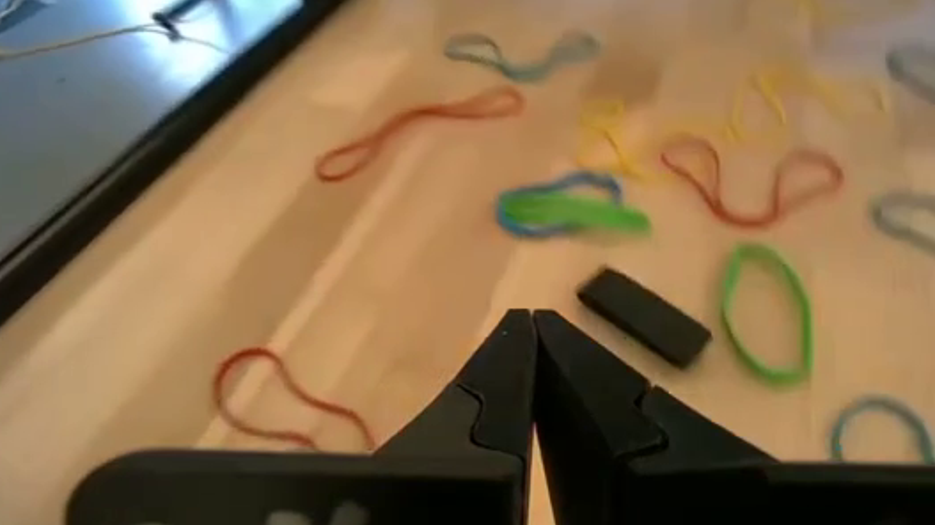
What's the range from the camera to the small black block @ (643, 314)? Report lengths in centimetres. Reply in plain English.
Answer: From where the picture was taken, the small black block @ (643, 314) is about 25.2 centimetres away.
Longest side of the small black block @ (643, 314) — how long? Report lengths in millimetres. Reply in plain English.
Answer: In the real world, the longest dimension of the small black block @ (643, 314) is about 57 millimetres.
